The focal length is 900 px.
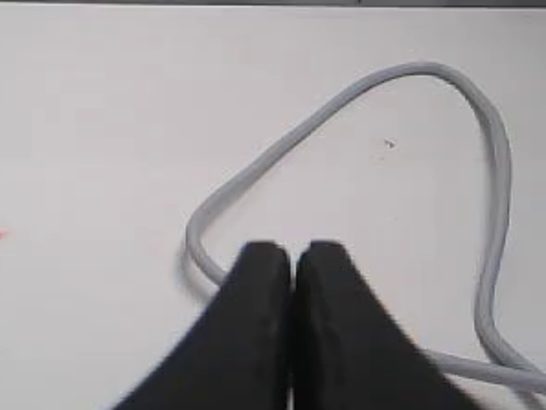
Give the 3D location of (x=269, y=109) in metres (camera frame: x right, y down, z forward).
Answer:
(-0.002, -0.058, 0.546)

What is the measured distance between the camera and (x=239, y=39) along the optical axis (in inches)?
24.57

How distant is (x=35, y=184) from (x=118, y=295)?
10.0cm

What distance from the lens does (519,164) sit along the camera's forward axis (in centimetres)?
50.4

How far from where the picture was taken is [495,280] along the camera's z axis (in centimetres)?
42.3

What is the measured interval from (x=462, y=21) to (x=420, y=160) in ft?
0.641

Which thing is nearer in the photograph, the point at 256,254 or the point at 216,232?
the point at 256,254

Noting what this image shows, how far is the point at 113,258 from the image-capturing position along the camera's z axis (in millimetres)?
433

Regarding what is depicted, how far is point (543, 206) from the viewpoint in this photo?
0.473m

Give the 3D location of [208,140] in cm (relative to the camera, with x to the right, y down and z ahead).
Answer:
(-3.7, -3.7, 51.6)

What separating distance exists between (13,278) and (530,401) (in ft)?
0.749

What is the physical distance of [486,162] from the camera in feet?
1.656

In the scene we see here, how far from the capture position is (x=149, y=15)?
65.2 cm

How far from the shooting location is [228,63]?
0.593 m

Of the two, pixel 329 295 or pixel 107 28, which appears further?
pixel 107 28

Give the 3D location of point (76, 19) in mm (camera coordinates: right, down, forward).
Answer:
(-142, -133, 643)

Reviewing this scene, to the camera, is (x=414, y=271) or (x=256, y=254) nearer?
(x=256, y=254)

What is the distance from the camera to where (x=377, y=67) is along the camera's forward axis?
593mm

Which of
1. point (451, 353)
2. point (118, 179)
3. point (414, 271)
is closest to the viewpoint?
point (451, 353)

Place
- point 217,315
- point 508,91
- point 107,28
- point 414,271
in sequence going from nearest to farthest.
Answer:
point 217,315 < point 414,271 < point 508,91 < point 107,28

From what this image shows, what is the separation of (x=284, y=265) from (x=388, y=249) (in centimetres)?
33.7

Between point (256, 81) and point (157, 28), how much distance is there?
0.347ft

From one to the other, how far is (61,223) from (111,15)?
246 mm
